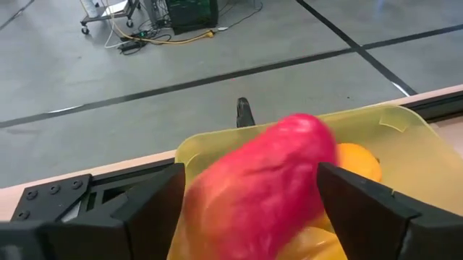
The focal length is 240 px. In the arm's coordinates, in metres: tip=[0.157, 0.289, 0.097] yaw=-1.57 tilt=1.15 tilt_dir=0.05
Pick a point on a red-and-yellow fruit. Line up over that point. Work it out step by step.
Red-and-yellow fruit: pixel (261, 180)
Where the gripper would land: (254, 175)
Error right in the picture ≈ 0.003 m
Error up in the picture ≈ -0.001 m
Picture right, in the arm's axes = (cos(yaw), sin(yaw)) = (cos(-1.57), sin(-1.57)) = (0.001, -1.000)
Picture up, in the arm's axes = (-sin(yaw), cos(yaw)) = (1.000, 0.001)
Move = error right × picture right + error up × picture up = 0.003 × (0.001, -1.000) + (-0.001) × (1.000, 0.001) = (-0.001, -0.003) m
New position = tip + move = (0.157, 0.289) + (-0.001, -0.003) = (0.156, 0.286) m
Length of the move = √((-0.001)² + (-0.003)²) = 0.003 m
Lined up before the move (within 0.02 m)? 0.003 < 0.02, so yes
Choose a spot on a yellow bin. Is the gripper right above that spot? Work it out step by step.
Yellow bin: pixel (405, 118)
Where the gripper would land: (254, 175)
Error right in the picture ≈ 0.121 m
Error up in the picture ≈ 0.073 m
Picture right, in the arm's axes = (cos(yaw), sin(yaw)) = (cos(-1.57), sin(-1.57)) = (0.001, -1.000)
Picture up, in the arm's axes = (-sin(yaw), cos(yaw)) = (1.000, 0.001)
Move = error right × picture right + error up × picture up = 0.121 × (0.001, -1.000) + 0.073 × (1.000, 0.001) = (0.073, -0.121) m
New position = tip + move = (0.157, 0.289) + (0.073, -0.121) = (0.230, 0.168) m
Length of the move = √(0.073² + (-0.121)²) = 0.141 m
Lined up (within 0.02 m)? 0.141 ≥ 0.02, so no
